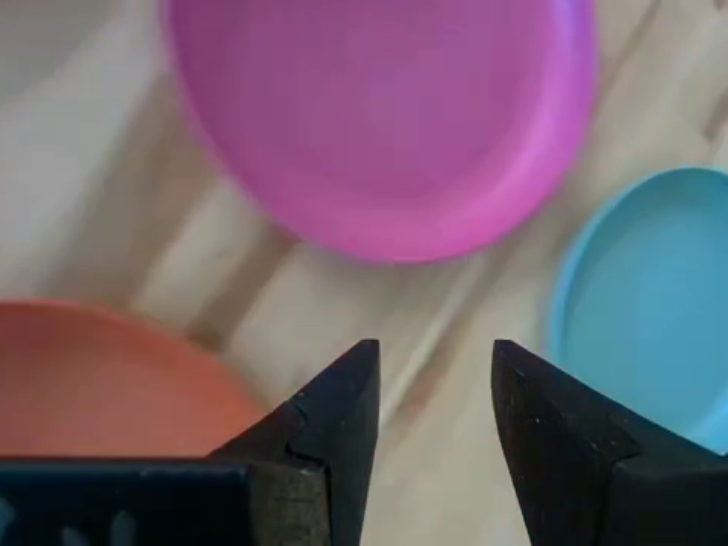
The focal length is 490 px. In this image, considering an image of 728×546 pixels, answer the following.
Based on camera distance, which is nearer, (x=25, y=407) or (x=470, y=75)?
(x=25, y=407)

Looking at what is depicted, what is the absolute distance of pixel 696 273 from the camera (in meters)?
0.295

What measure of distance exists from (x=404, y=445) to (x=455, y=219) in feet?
0.398

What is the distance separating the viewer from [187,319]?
224 millimetres

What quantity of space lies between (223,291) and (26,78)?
0.112 meters

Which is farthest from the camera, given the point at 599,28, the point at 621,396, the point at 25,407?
the point at 621,396

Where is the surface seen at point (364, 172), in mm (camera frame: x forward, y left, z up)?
(235, -1, 48)

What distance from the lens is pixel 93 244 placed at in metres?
0.212

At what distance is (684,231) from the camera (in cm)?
28.9

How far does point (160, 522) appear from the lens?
1.43 inches

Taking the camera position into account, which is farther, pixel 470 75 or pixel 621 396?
pixel 621 396

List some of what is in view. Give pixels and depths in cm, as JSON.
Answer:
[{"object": "orange plate", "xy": [61, 378], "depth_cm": 20.8}, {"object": "pink plate", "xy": [381, 112], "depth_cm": 23.5}, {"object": "pale teal plate", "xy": [675, 304], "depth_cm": 29.4}]

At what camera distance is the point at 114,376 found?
0.699 feet

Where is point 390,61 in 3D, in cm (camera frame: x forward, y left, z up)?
(23.3, -1.3, 10.1)

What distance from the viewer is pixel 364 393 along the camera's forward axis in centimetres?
8.0

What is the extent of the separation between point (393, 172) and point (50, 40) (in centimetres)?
14.9

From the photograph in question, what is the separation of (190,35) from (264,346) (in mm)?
135

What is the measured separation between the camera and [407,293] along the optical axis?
0.250 m
